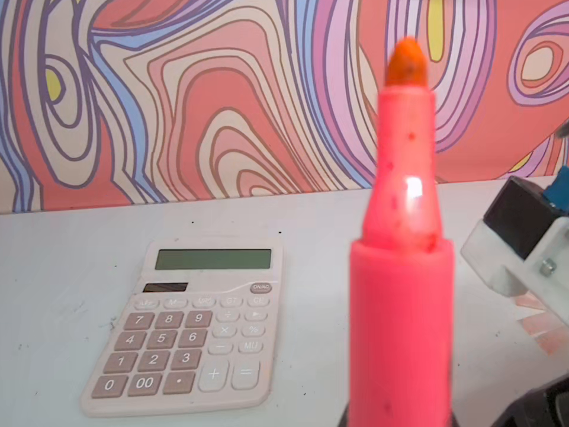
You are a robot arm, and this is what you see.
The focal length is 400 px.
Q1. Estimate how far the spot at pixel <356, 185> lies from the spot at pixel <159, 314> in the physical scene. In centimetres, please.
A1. 36.3 centimetres

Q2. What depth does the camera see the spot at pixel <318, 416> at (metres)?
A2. 0.289 metres

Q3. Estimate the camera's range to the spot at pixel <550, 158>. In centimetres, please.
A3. 64.3 centimetres

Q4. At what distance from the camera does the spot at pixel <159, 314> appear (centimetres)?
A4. 35.6 centimetres

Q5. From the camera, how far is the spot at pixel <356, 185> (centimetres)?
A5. 62.9 centimetres

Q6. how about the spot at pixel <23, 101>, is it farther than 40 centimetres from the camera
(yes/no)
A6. Yes

